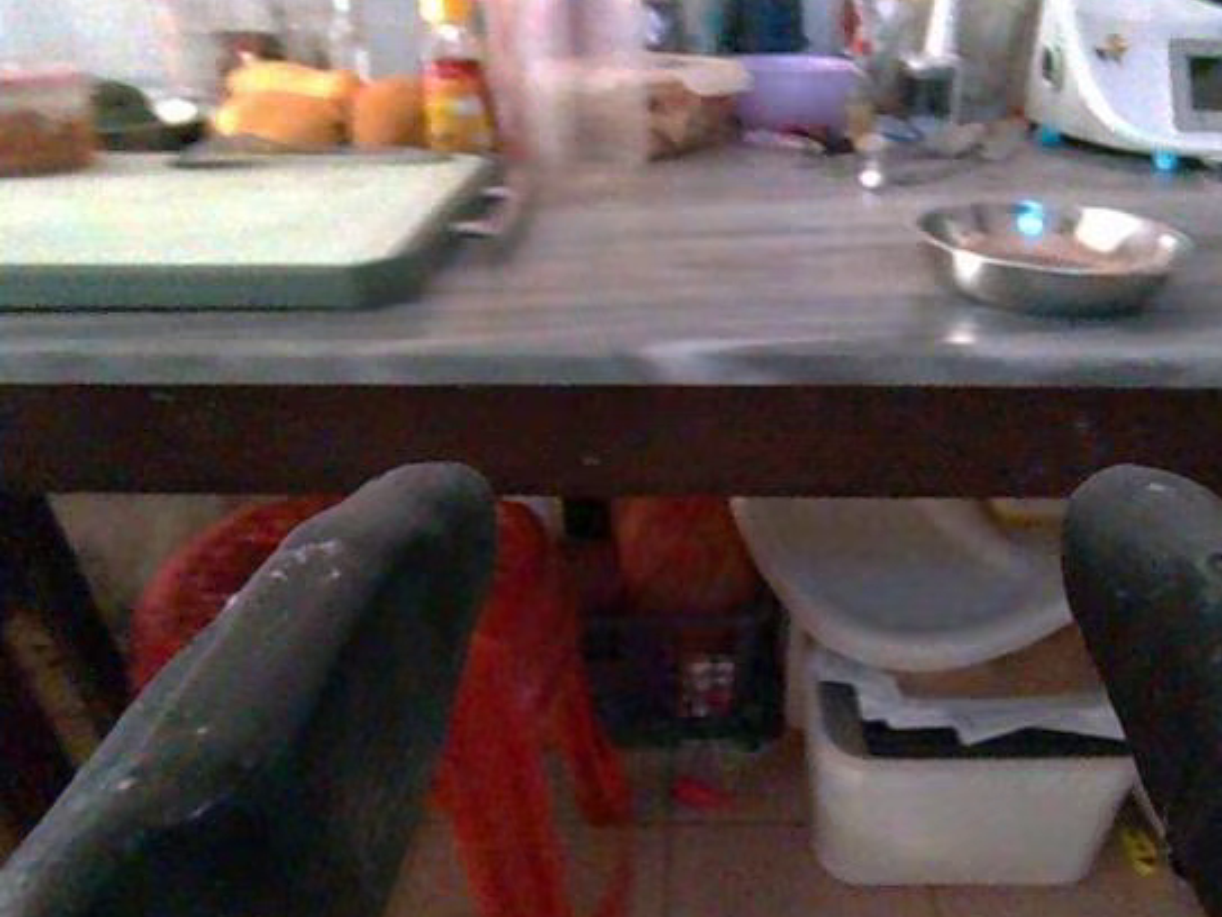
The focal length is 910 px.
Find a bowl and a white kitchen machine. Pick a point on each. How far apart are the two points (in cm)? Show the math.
Bowl: pixel (1000, 273), depth ~ 42.4 cm
White kitchen machine: pixel (1220, 43), depth ~ 74.1 cm
Difference across the image ~ 37.5 cm
Depth difference = 74.1 - 42.4 = 31.7 cm
Distance = sqrt(difference across the image**2 + depth difference**2) = sqrt(37.5**2 + 31.7**2) = 49.1 cm
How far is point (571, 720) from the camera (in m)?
0.901
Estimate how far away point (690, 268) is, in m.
0.495
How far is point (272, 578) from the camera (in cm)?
7.0
